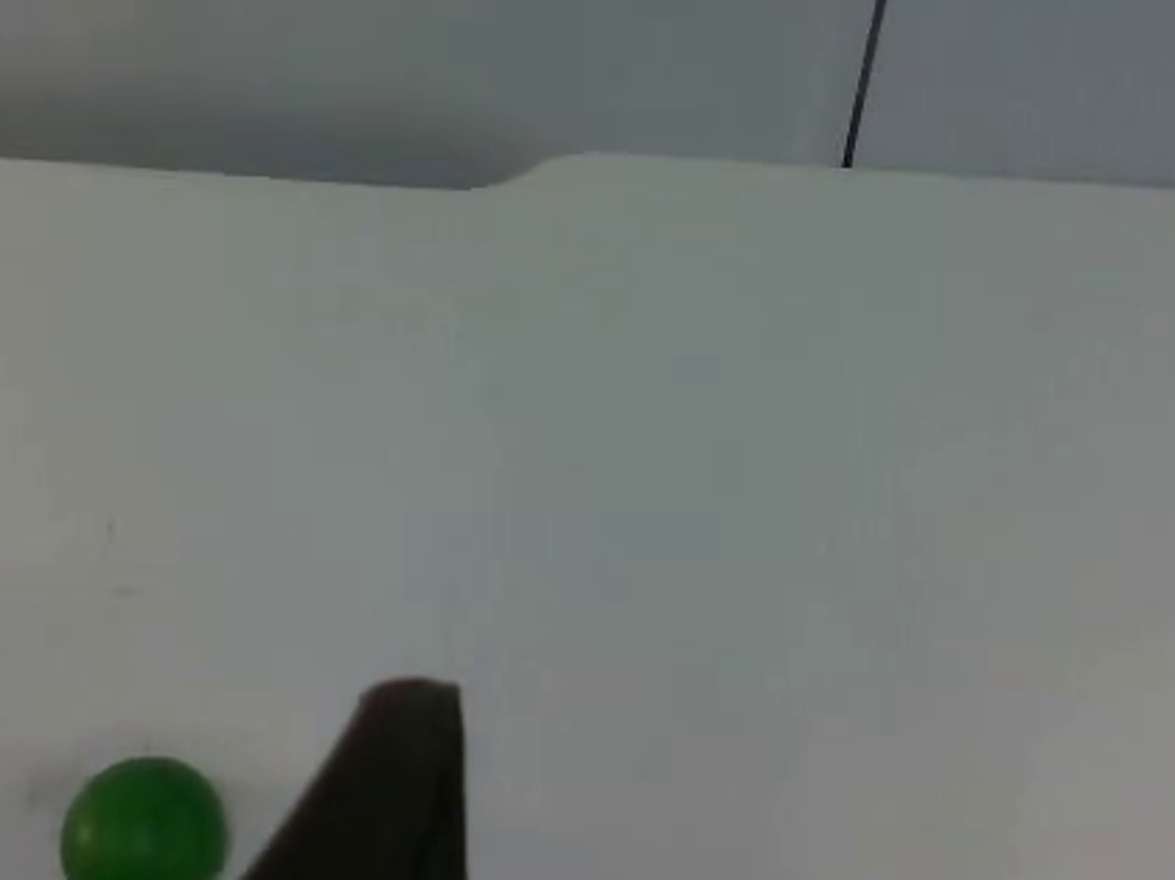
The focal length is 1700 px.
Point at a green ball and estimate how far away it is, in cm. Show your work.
Pixel: (141, 842)
Edges: (63, 839), (225, 839)
Size in pixels = 225 - 63 = 162 px
Physical size ≈ 4.3 cm
Distance from the camera = focal length · physical size / size in pixels = 1700 · 4.3 / 162 = 45.1 cm
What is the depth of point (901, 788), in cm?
51.6
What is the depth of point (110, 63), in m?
0.692
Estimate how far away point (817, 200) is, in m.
0.696
